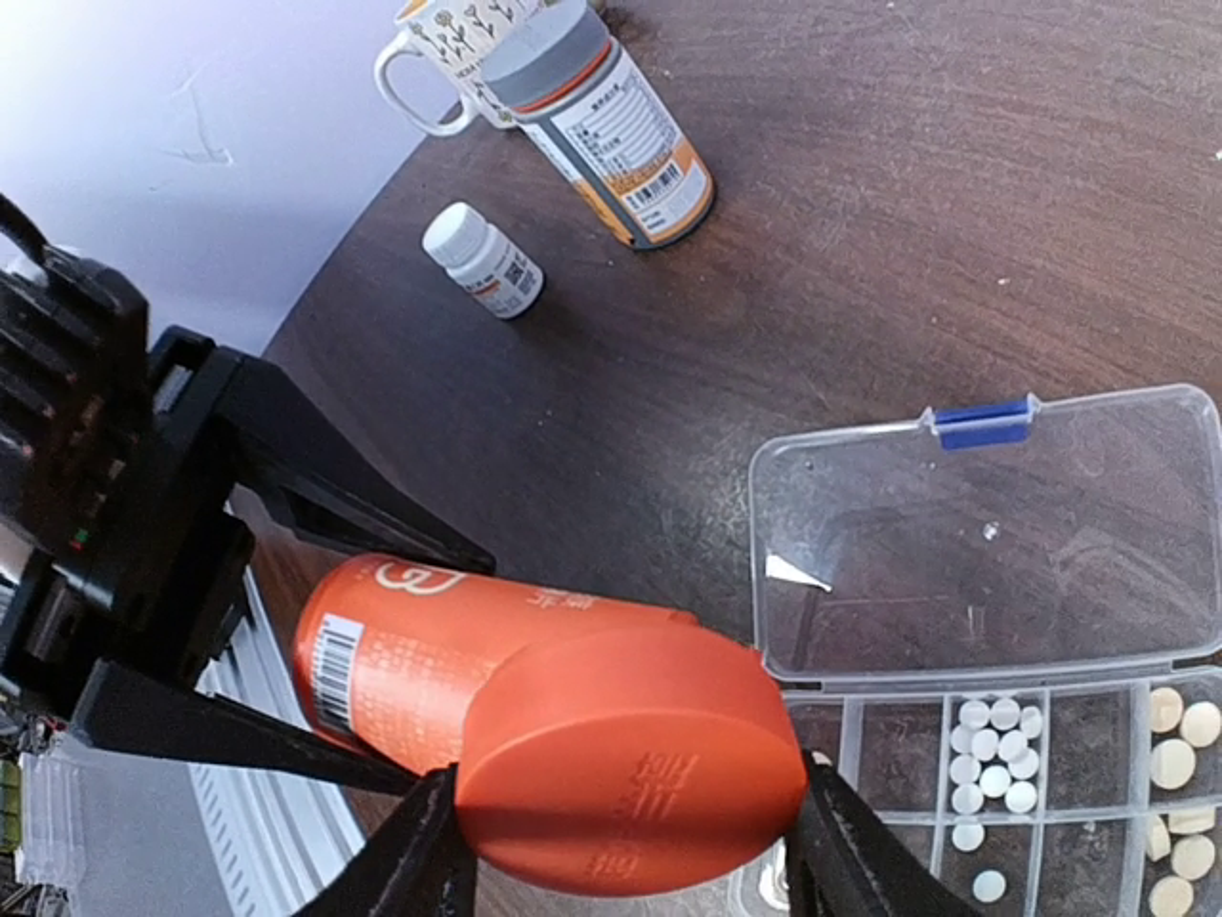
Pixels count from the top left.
Consider two claims. First: the orange cap at (631, 765) is farther from the lens than the patterned mug. Second: the patterned mug is farther from the lens than the orange cap at (631, 765). Which one is correct, the first claim or the second claim?
Answer:
the second claim
After the wrist spins the camera 180 degrees about its viewing axis, where does the box at (1020, 549) appear, left or right?
Answer:
left
If a fog effect that thickens with distance were added to this image, which of the orange cap at (631, 765) or the patterned mug would stay more clearly visible?
Answer:
the orange cap
After a top-bottom mirror of this image, would the part of the box at (1020, 549) sit in the right or left half?
Answer:
right
